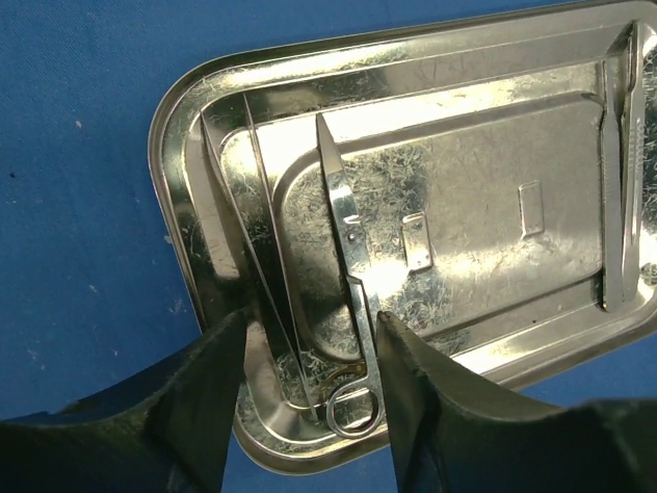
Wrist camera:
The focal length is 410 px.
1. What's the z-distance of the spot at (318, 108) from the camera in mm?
The distance between the lens and the spot at (318, 108) is 150 mm.
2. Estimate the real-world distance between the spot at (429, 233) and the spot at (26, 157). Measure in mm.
The distance from the spot at (429, 233) to the spot at (26, 157) is 147 mm.
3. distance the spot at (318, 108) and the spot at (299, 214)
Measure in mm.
The estimated distance from the spot at (299, 214) to the spot at (318, 108) is 40 mm.
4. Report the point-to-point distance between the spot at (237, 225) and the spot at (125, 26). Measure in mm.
In the real scene, the spot at (237, 225) and the spot at (125, 26) are separated by 73 mm, point to point.
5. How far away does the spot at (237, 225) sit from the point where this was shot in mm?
In this image, the depth of the spot at (237, 225) is roughly 149 mm.
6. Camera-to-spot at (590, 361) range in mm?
The distance between the camera and the spot at (590, 361) comes out to 214 mm.
